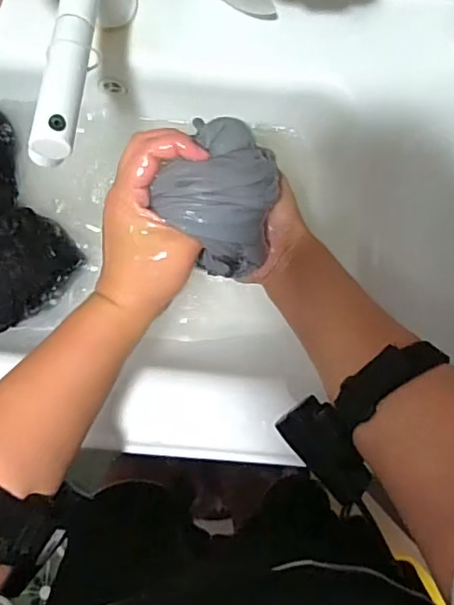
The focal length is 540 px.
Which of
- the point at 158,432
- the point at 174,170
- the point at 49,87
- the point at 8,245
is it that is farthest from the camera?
the point at 8,245

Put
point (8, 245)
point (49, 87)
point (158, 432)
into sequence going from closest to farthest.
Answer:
point (49, 87)
point (158, 432)
point (8, 245)

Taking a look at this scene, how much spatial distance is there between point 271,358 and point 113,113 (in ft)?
1.02

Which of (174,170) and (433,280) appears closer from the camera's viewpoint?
(174,170)

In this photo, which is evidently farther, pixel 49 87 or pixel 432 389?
pixel 49 87

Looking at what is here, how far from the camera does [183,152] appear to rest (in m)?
0.33

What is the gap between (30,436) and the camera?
1.029 feet

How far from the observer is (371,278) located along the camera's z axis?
51.6 cm

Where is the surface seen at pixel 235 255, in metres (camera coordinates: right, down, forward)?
(0.006, -0.033, 0.369)

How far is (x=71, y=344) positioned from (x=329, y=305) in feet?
0.58

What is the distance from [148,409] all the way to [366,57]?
39.8cm

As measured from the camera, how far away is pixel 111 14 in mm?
489

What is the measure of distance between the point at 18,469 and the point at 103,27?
41.8 cm

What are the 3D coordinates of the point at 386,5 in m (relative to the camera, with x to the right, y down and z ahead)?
(0.162, -0.300, 0.507)

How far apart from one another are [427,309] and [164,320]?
263 mm

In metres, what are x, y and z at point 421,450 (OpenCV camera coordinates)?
(0.110, 0.082, 0.319)

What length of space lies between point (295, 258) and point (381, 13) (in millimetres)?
292

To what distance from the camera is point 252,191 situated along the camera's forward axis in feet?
1.15

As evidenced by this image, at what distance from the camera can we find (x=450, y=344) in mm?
492

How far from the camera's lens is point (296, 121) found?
54.9 centimetres

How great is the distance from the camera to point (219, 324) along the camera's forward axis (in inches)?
22.60

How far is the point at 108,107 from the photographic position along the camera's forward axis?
561 millimetres

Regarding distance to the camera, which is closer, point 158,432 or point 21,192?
point 158,432
